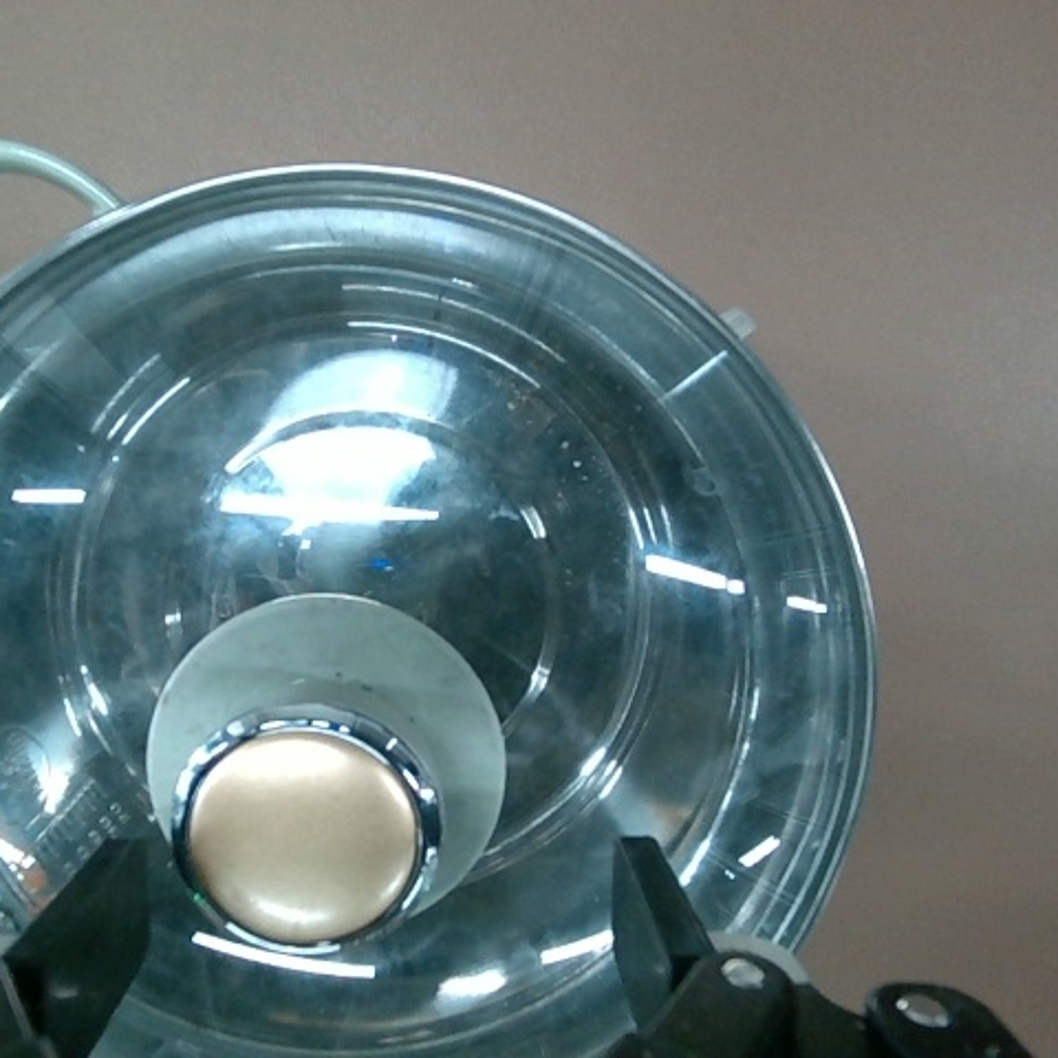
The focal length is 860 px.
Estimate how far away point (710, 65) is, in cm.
31.0
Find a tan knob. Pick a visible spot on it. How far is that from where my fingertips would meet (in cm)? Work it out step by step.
Where the fingertips would meet: pixel (380, 861), depth ≈ 16.4 cm
Tan knob: pixel (303, 825), depth ≈ 14.1 cm
Ahead = object depth − fingertip depth = 14.1 − 16.4 = -2.3 cm
Right of the fingertips ≈ -1.1 cm
Down from the fingertips ≈ -1.5 cm
Straight-line distance = √(ahead² + right² + down²) = √((-2.3)² + (-1.1)² + (-1.5)²) = 3.0 cm
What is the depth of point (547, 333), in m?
0.211
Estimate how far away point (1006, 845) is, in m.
0.361
